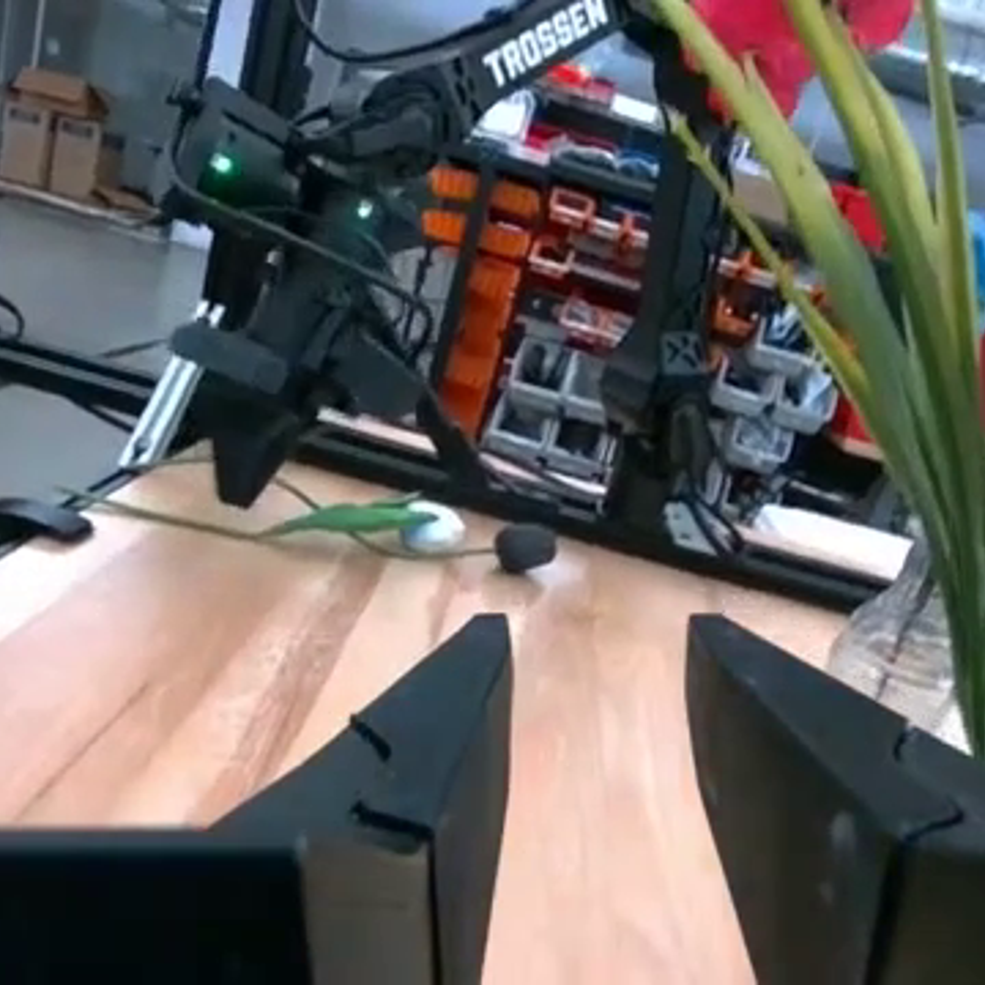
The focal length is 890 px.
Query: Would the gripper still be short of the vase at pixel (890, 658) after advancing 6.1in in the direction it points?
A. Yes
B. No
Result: A
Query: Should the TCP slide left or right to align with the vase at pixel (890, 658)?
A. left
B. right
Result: B
